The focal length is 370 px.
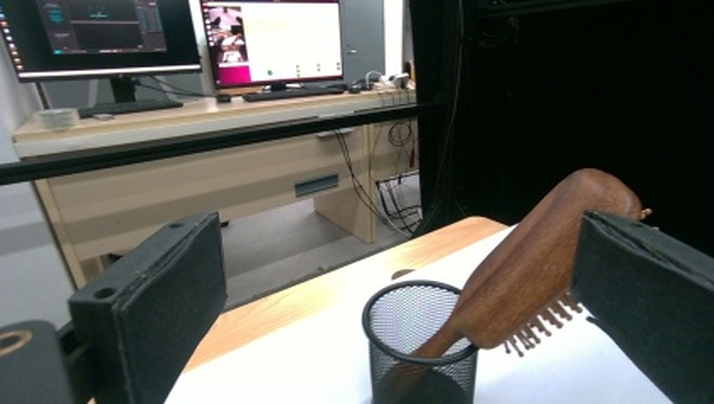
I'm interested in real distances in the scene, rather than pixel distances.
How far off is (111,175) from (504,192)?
4.833 feet

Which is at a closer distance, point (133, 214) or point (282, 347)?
point (282, 347)

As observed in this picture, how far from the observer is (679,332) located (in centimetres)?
6.3

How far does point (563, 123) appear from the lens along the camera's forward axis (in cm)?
127.6

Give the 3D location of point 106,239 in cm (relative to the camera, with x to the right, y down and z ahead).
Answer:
(-83.3, 12.6, 120.4)

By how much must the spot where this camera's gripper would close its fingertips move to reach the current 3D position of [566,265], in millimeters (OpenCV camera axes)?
(102, 26, 80)

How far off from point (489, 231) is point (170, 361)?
61.1 centimetres

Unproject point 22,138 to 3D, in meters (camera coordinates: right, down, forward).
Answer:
(-0.907, -0.171, 0.982)

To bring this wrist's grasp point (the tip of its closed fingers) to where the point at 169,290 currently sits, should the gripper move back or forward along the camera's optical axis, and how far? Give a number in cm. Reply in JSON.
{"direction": "back", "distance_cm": 4.4}

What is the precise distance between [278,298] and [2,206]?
1028mm

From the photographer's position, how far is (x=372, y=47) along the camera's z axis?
16.436ft

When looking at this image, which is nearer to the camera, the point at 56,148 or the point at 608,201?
the point at 608,201

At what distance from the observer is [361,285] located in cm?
49.8

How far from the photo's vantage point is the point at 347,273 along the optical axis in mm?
531

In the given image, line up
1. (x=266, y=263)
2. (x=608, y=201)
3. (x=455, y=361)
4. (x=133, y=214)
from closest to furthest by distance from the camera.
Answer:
(x=608, y=201) < (x=455, y=361) < (x=133, y=214) < (x=266, y=263)

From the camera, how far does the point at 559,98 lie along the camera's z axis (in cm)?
126.2

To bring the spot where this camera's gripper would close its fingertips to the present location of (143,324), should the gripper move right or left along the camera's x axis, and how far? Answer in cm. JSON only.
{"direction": "left", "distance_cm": 4.6}

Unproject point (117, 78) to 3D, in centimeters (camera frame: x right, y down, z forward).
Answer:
(-94.1, -48.3, 141.5)

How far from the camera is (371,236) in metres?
1.826

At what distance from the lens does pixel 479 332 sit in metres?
0.225

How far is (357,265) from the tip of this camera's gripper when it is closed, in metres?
0.445

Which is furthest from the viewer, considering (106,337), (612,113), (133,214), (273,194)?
(273,194)

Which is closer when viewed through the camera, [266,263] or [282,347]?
[282,347]

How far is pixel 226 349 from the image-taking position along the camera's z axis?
1.308ft

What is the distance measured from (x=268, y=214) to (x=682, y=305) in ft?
7.450

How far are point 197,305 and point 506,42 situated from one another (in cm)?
154.2

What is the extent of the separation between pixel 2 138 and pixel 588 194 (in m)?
1.324
